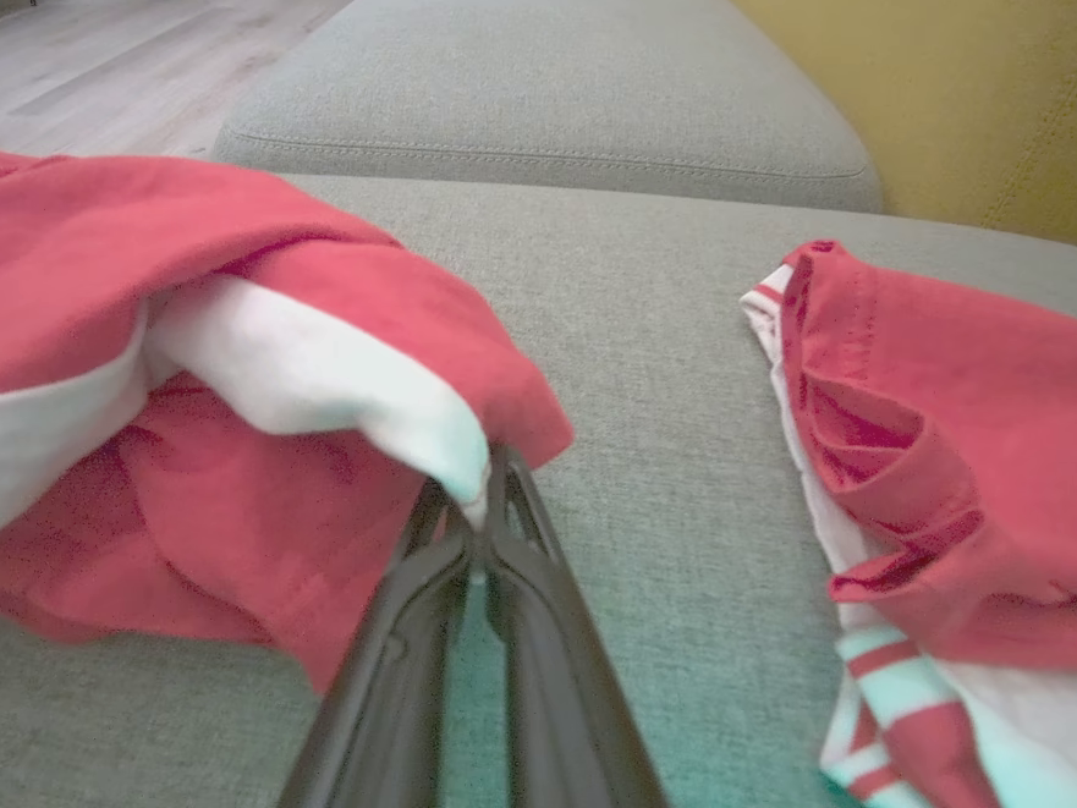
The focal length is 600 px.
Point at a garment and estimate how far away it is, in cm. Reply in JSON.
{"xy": [92, 378], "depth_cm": 9.4}
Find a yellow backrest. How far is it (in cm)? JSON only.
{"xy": [1026, 54], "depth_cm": 37.5}
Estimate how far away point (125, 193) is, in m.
0.120
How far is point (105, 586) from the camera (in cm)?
11.2
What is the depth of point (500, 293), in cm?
22.0
